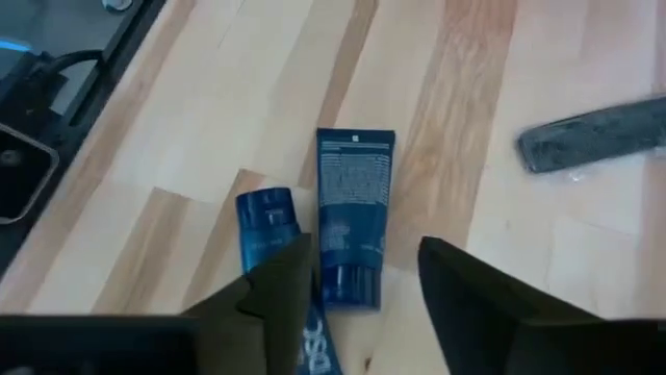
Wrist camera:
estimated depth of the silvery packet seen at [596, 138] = 19.6 centimetres
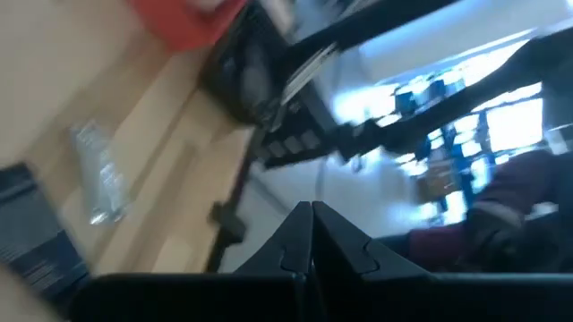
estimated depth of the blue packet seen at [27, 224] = 18.3 centimetres
